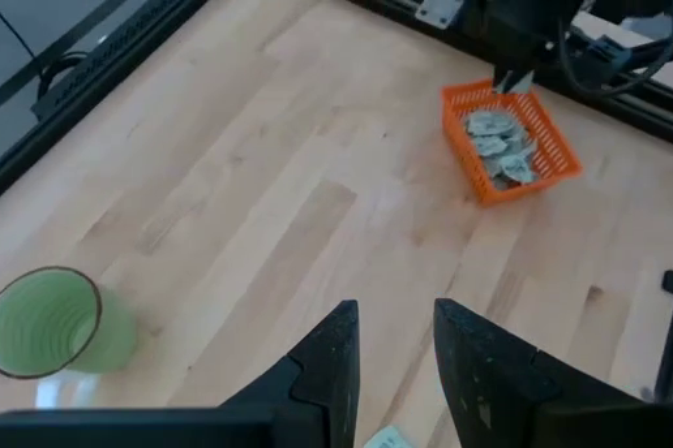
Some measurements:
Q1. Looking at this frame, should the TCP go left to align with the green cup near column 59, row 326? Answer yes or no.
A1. Yes

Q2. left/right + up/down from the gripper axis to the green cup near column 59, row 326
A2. Move the gripper 28.4 cm left and 15.3 cm down.

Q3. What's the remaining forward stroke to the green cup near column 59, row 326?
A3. Looks like 23.8 cm.

